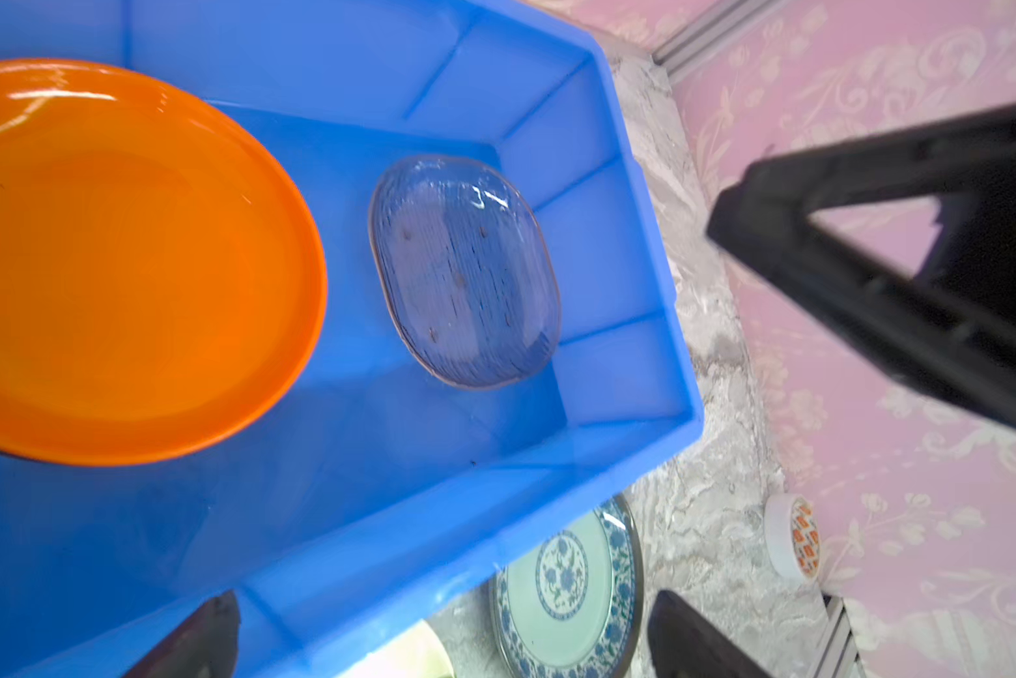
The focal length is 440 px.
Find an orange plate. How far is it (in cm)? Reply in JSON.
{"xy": [77, 265], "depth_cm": 16.6}
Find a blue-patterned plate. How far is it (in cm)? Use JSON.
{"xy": [567, 596], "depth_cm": 30.8}
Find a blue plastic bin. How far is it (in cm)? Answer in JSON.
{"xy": [12, 575], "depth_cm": 15.4}
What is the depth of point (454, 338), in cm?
28.3
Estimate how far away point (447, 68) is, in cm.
25.0
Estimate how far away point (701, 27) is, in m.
0.57
